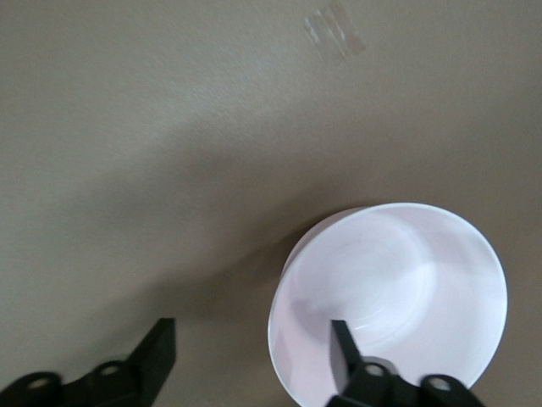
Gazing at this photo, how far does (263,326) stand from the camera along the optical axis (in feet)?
0.64

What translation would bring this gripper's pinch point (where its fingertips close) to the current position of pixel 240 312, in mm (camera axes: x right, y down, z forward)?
(-9, -1, 27)

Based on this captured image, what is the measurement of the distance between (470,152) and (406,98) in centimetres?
5.1

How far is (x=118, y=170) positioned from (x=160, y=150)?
2.4 cm

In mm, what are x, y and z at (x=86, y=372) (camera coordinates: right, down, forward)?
(-108, 95, 187)

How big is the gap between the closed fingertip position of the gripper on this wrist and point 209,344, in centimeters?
4.4

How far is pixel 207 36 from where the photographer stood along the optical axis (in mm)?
162

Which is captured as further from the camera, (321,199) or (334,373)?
(321,199)

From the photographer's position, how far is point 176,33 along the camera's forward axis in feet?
0.52

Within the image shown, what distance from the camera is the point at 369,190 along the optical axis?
18.7 cm

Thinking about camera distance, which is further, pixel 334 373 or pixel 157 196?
pixel 157 196

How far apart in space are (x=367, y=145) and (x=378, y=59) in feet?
0.15

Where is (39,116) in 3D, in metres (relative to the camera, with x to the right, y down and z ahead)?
(-0.115, -0.044, 0.160)

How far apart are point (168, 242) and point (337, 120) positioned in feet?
0.37

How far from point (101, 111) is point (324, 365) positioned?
0.18 m

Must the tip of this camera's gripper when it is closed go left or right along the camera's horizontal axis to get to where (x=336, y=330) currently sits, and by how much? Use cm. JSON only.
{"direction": "right", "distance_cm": 3.7}

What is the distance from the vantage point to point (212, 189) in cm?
17.6

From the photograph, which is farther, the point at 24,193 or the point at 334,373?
the point at 24,193

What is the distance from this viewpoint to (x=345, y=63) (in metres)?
0.17

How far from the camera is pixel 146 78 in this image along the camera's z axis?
16.2 cm

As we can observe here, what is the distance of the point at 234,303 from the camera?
19.0cm

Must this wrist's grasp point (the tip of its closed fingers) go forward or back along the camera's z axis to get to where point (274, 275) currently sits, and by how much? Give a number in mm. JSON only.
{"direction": "forward", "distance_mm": 25}

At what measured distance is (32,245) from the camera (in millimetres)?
171

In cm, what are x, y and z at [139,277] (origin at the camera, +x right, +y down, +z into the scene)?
(-7.4, 3.9, 18.0)

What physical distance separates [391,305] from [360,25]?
0.528 ft
